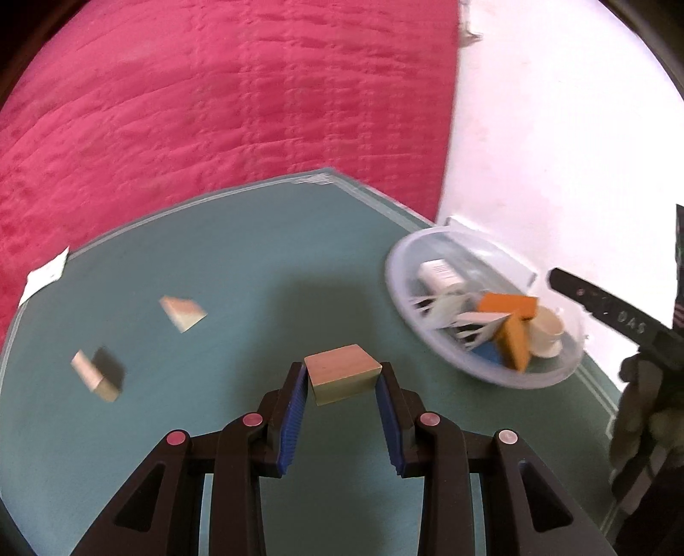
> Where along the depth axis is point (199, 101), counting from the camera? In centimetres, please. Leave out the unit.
35.2
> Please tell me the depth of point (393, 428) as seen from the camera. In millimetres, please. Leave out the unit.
80
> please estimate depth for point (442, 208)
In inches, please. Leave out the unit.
37.1
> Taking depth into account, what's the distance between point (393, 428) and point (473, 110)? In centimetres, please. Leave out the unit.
96.8
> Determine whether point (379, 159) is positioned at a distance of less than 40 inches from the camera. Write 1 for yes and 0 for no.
1
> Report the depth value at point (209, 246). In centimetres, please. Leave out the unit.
32.0
